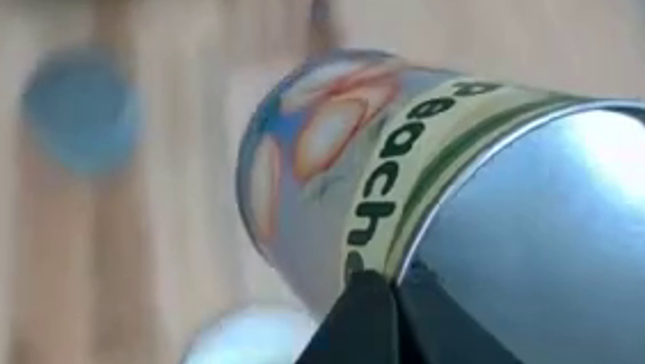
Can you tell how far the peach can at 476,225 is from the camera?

About 137 mm.

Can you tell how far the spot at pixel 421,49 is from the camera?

About 489 mm.

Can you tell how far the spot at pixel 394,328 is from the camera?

About 87 mm.

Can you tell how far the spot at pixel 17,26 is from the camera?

About 498 mm.

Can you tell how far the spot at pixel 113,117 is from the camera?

About 464 mm.

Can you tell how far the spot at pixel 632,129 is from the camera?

About 138 mm.

